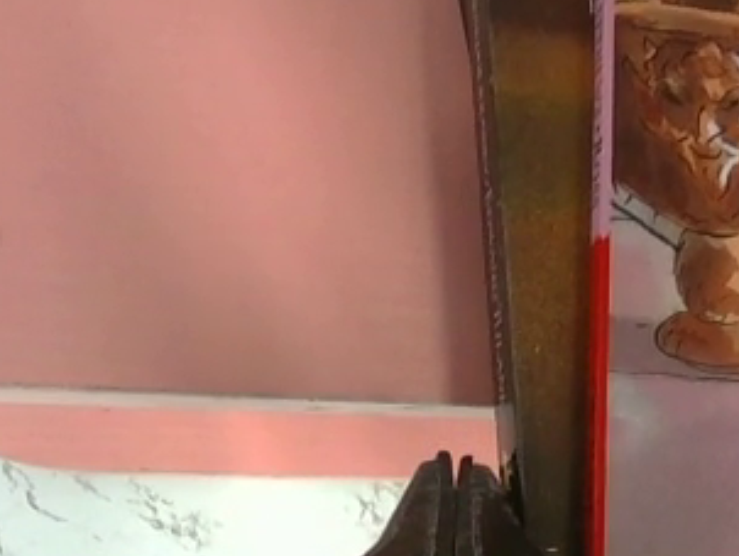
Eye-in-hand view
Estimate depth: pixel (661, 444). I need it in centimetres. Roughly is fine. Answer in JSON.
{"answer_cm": 12}
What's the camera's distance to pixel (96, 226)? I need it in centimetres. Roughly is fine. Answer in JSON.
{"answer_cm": 15}
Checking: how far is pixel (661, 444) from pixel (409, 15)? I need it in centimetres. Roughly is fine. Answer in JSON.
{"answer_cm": 8}
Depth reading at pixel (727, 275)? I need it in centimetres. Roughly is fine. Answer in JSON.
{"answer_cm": 13}
